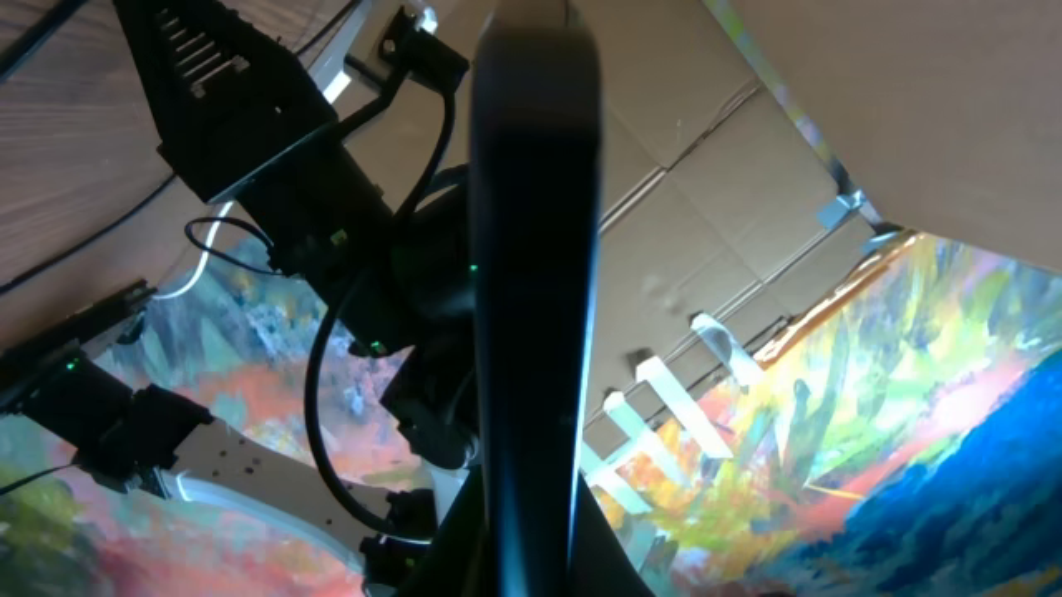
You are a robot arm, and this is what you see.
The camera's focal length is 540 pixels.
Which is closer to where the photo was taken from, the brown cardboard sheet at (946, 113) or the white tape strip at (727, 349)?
the brown cardboard sheet
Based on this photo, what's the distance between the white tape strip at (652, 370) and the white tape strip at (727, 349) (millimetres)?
158 mm
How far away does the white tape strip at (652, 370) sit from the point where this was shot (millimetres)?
1130 mm
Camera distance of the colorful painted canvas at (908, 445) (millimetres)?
1199 mm
